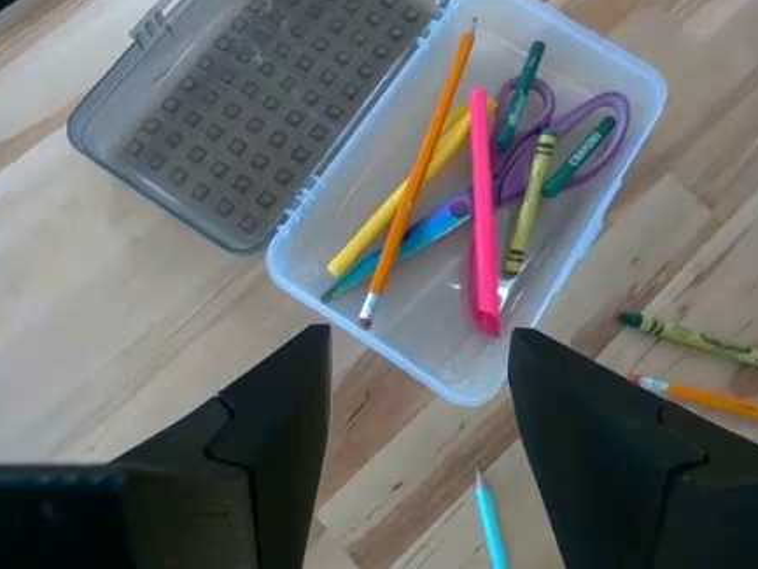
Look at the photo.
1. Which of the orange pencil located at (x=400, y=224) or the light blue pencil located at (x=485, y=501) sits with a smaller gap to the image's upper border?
The orange pencil
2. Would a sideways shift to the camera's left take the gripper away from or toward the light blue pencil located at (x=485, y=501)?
Away from
